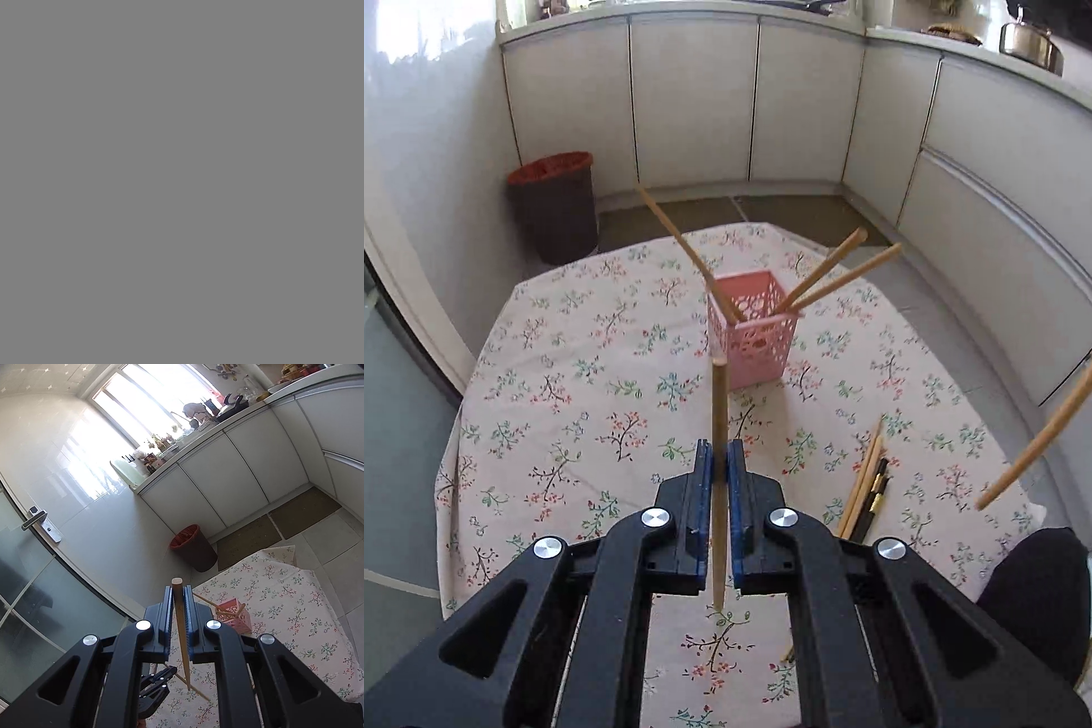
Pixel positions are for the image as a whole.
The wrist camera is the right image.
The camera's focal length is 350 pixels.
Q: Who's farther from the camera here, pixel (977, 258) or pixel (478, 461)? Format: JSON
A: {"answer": "pixel (977, 258)"}
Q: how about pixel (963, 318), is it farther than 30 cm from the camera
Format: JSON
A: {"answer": true}
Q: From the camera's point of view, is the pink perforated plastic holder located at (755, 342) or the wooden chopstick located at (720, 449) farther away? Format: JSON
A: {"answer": "pink perforated plastic holder"}
